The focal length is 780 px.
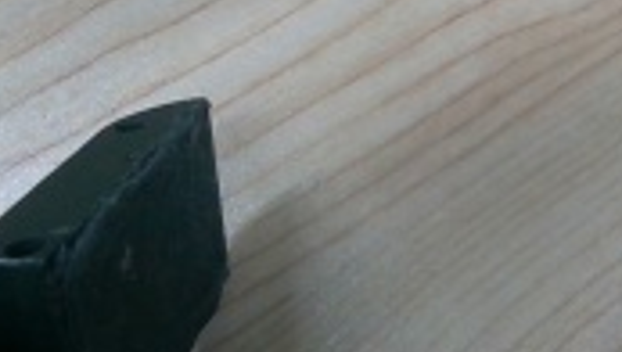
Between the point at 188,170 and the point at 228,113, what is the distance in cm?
2.6

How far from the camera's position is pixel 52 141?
11.8 cm

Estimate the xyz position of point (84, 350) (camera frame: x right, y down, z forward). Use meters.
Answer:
(-0.019, 0.015, 0.071)

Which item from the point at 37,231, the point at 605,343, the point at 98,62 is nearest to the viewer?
the point at 37,231

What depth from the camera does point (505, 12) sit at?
11.5 centimetres

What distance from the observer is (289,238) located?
0.348 feet

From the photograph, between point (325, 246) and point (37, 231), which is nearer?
point (37, 231)

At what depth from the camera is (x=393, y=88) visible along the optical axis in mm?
113

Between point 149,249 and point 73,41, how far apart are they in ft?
0.18

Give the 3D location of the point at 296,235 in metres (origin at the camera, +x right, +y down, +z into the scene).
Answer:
(-0.001, 0.008, 0.106)

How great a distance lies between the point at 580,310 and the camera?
95mm

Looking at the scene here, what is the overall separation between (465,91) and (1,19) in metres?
0.07

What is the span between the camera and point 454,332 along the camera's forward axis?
0.10m

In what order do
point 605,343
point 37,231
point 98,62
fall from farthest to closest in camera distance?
1. point 98,62
2. point 605,343
3. point 37,231

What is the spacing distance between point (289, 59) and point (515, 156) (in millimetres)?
36

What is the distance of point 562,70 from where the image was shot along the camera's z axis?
0.360 ft

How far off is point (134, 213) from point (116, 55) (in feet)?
0.16

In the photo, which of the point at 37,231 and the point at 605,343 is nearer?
the point at 37,231

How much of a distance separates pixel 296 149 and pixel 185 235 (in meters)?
0.03

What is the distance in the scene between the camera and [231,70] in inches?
4.65

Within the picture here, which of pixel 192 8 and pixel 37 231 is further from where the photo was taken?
pixel 192 8

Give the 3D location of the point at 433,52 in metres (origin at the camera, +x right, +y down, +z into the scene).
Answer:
(0.018, -0.018, 0.114)

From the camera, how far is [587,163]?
103mm
